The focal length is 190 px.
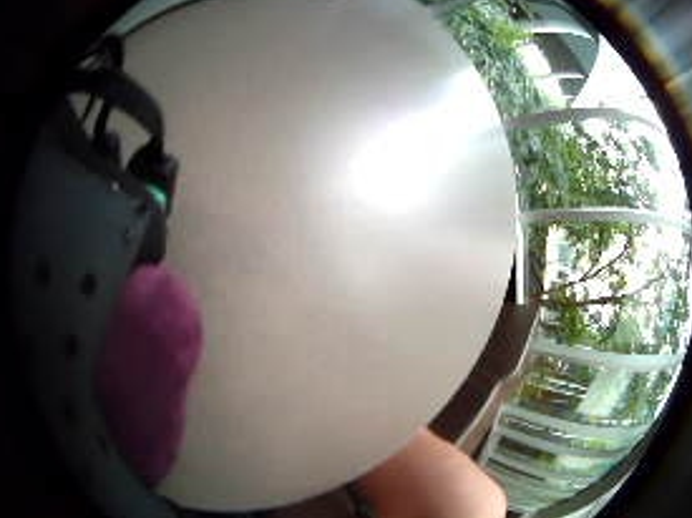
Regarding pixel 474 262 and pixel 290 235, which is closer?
pixel 290 235

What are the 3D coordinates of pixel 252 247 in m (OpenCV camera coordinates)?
(-0.033, -0.004, 0.064)

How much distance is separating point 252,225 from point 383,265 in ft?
0.208

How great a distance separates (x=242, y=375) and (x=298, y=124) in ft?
0.351

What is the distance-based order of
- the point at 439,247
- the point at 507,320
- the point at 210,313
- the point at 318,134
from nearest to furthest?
the point at 210,313 < the point at 318,134 < the point at 439,247 < the point at 507,320

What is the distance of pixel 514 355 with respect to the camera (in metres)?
0.596

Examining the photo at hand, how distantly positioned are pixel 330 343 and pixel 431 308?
0.253 ft

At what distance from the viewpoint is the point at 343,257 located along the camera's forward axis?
84 millimetres

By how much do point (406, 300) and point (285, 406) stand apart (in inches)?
3.28

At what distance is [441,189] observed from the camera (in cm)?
12.6

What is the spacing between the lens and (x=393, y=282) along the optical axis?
0.100 meters

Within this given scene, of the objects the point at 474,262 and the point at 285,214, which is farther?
the point at 474,262

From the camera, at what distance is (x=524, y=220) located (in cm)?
107.3

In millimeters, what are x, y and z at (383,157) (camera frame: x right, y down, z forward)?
(21, -57, 97)

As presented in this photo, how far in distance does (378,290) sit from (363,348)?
0.031 m

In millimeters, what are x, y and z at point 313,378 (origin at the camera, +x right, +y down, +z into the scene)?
(-15, 53, 75)

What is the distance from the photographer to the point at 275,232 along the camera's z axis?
0.225ft

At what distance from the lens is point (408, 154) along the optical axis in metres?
0.109

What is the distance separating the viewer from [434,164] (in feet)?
0.404

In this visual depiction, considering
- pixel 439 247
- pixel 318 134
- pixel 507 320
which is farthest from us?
pixel 507 320

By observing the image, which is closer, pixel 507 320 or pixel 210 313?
pixel 210 313

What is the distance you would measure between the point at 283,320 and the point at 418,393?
0.388 feet

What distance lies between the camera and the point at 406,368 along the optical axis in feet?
0.354
